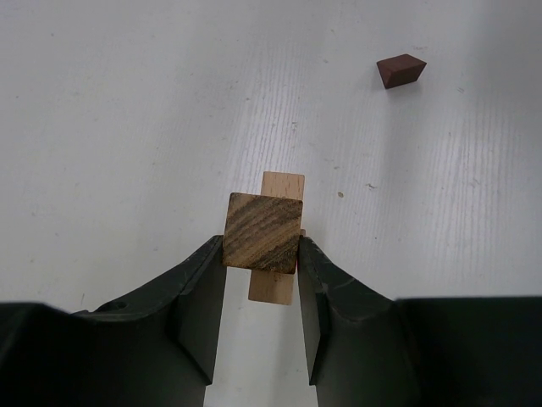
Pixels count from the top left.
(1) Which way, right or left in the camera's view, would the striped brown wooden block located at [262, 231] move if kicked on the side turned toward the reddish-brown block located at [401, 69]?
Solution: left
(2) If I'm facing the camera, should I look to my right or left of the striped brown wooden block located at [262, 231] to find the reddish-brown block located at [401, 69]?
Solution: left
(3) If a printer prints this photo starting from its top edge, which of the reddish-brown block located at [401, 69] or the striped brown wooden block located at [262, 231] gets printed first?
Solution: the reddish-brown block
